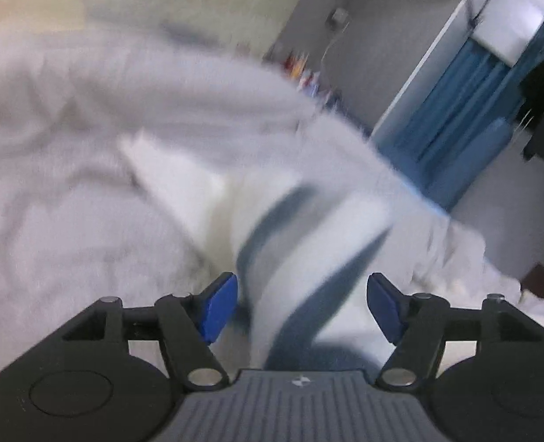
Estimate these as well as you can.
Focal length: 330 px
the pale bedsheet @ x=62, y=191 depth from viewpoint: 11 inches.
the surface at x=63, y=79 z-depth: 12 inches.
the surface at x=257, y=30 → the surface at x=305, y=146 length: 25 inches.
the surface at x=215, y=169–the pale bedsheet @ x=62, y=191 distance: 9 inches.
